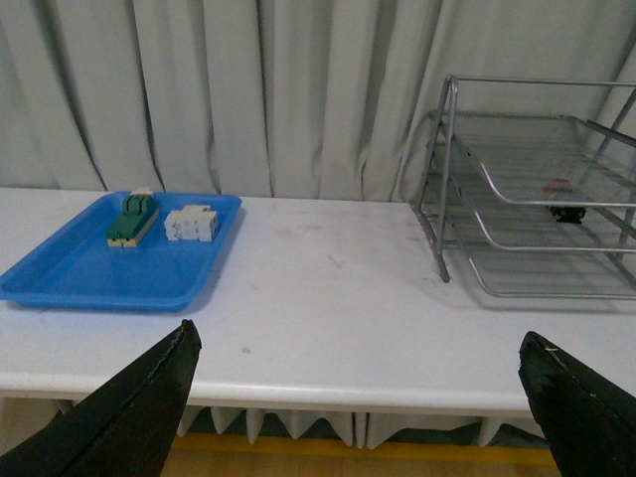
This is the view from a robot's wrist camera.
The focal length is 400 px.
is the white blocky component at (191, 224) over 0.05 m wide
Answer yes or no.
yes
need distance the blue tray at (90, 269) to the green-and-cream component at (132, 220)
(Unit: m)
0.118 m or so.
